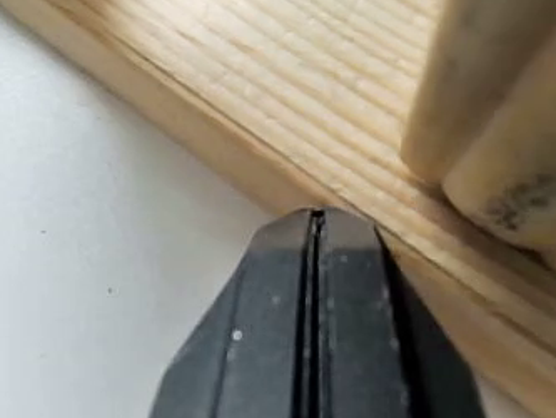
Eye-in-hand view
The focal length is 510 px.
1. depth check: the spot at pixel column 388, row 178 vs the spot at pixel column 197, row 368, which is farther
The spot at pixel column 388, row 178 is further away.
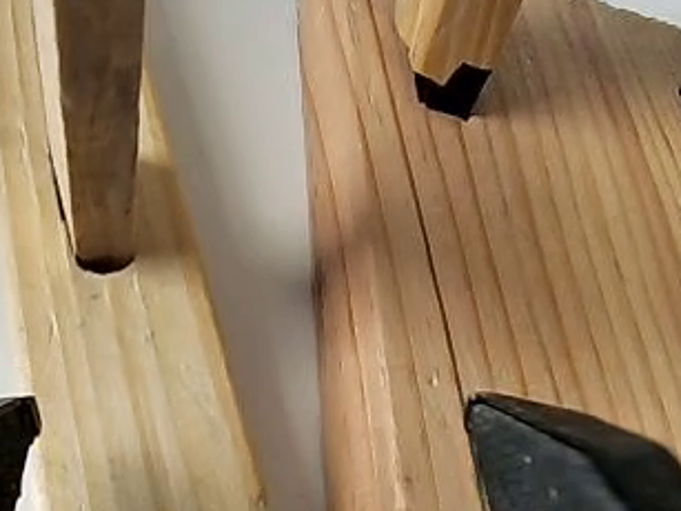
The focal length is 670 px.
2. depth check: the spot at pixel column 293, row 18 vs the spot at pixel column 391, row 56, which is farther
The spot at pixel column 293, row 18 is further away.
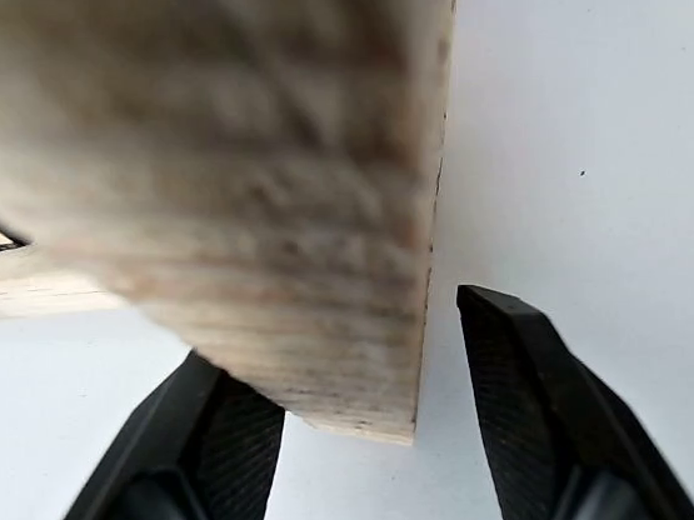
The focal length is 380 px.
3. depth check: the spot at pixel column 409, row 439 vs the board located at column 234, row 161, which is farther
The spot at pixel column 409, row 439 is further away.
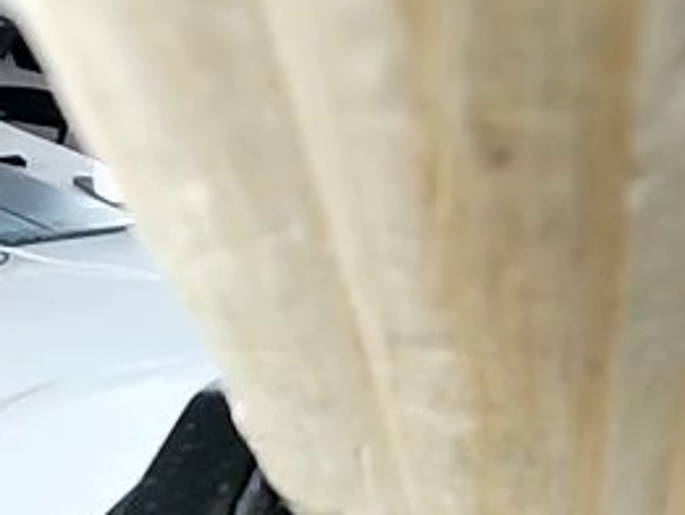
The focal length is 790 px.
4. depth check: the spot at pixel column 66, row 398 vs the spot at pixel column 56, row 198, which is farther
The spot at pixel column 56, row 198 is further away.
